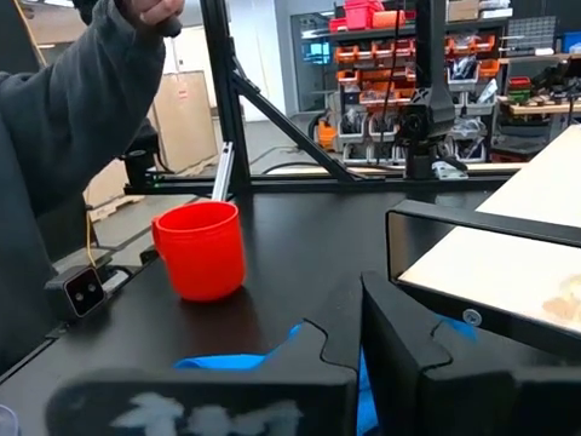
Query: In terms of distance from the camera, does point (493, 141) exceed the grey sleeve at pixel (29, 182)?
Options: No | Yes
Result: Yes
Query: Find the distance between point (199, 114) and the camera.
Options: 16.7 m | 35.2 m | 7.9 m | 3.7 m
Result: 3.7 m
Query: Checking: how far is point (460, 69) from my camera right now?
Options: 1.8 m | 4.0 m | 0.8 m | 0.4 m
Result: 1.8 m
Query: Which one is less deep in the scene, point (484, 101) or point (564, 288)?
Options: point (484, 101) | point (564, 288)
Result: point (564, 288)
Query: Is point (257, 185) further away from the camera than point (1, 177)?
Options: Yes | No
Result: Yes
